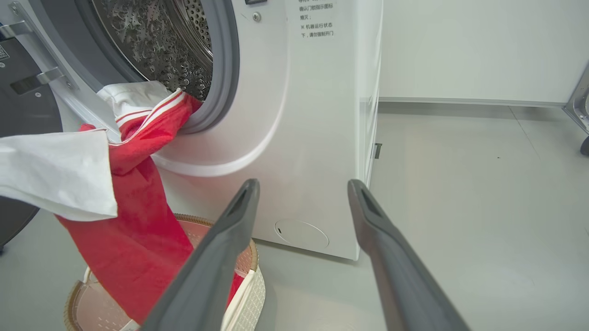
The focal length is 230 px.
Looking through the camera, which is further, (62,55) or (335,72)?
(62,55)

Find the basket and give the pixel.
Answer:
(248, 294)

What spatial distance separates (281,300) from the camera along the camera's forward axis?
45.8 centimetres

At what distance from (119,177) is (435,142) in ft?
2.70

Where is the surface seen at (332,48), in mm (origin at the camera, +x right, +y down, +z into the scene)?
(38, -122, 198)

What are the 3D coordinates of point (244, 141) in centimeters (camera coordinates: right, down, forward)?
(-6.4, -5.9, 31.1)

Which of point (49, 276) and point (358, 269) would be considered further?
point (49, 276)

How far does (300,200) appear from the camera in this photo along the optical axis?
0.33 metres

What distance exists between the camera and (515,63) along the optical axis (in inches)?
24.27

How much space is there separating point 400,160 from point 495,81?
0.39m

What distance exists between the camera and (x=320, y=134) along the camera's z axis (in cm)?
25.4

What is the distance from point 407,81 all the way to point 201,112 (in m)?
0.74

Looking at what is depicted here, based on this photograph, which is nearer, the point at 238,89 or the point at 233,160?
the point at 238,89

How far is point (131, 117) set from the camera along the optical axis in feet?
1.03

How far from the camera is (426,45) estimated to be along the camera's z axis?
67.1cm

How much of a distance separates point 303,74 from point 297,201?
0.17 m

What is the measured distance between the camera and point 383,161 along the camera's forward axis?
0.71 m

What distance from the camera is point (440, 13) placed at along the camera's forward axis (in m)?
0.61
